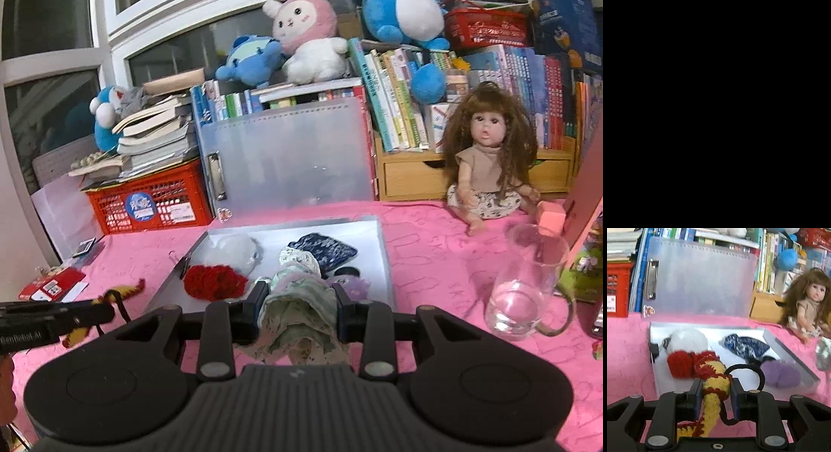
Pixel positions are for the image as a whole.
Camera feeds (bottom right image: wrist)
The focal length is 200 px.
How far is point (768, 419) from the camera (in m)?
0.07
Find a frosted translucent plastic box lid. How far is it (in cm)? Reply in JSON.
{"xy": [702, 279], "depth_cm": 52.9}
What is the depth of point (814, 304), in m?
0.61
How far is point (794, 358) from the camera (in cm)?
42.0
